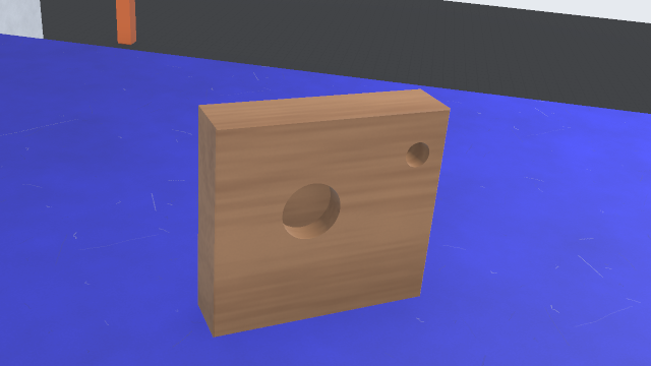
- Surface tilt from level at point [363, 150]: 90 deg
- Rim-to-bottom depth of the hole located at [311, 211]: 10mm
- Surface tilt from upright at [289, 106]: 90 deg
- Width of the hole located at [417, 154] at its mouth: 11mm
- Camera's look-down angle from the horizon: 26 deg
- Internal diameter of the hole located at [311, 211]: 25mm
